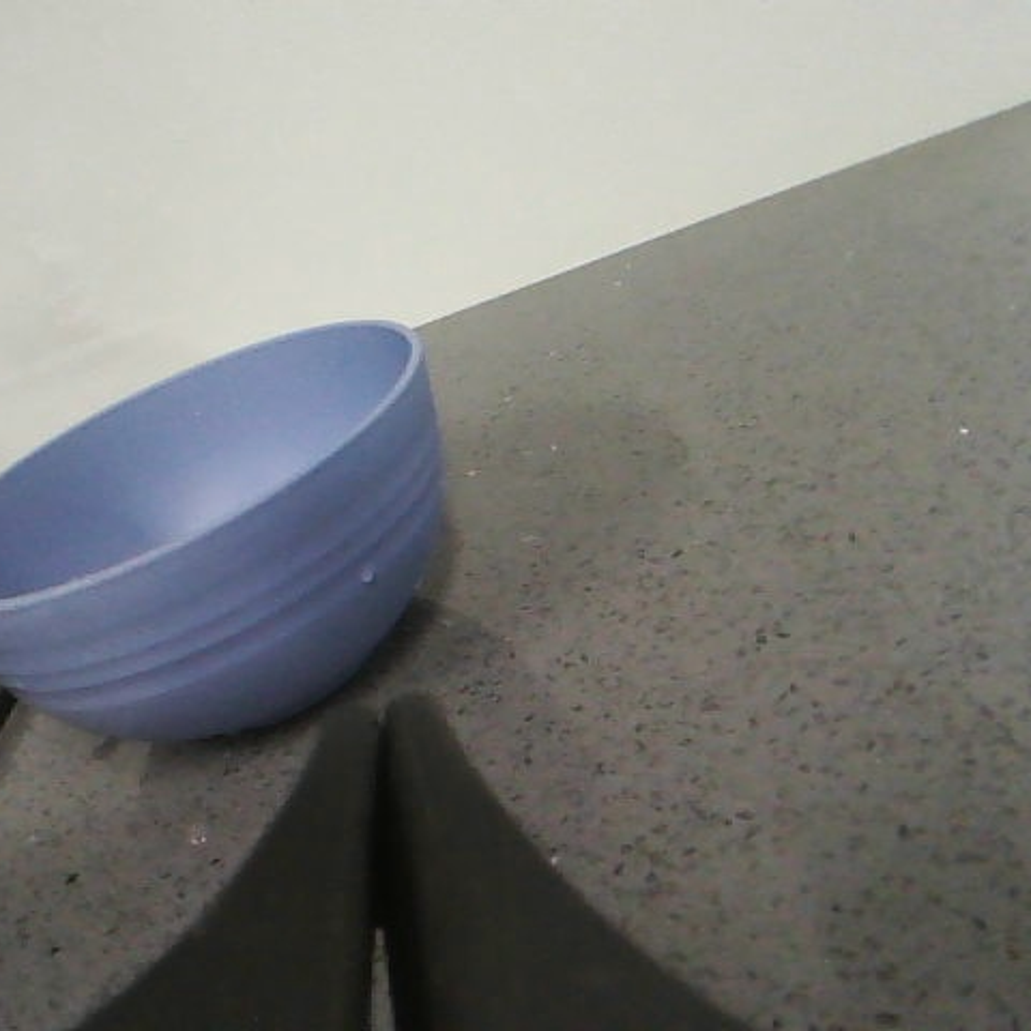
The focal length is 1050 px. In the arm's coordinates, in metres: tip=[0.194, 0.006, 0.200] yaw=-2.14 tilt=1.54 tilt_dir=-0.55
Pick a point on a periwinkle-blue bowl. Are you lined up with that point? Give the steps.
Periwinkle-blue bowl: pixel (185, 570)
Going straight down, the gripper lands: below the image
Gap right in the image ≈ -0.047 m
Gap up in the image ≈ 0.100 m
Image right, in the arm's axes = (cos(yaw), sin(yaw)) = (cos(-2.14), sin(-2.14)) = (-0.539, -0.842)
Image up, in the arm's axes = (-sin(yaw), cos(yaw)) = (0.842, -0.539)
Move = gap right × image right + gap up × image up = -0.047 × (-0.539, -0.842) + 0.100 × (0.842, -0.539) = (0.110, -0.014) m
New position = tip + move = (0.194, 0.006) + (0.110, -0.014) = (0.304, -0.008) m
Length of the move = √(0.110² + (-0.014)²) = 0.111 m
Lined up (within 0.02 m)? 0.111 ≥ 0.02, so no
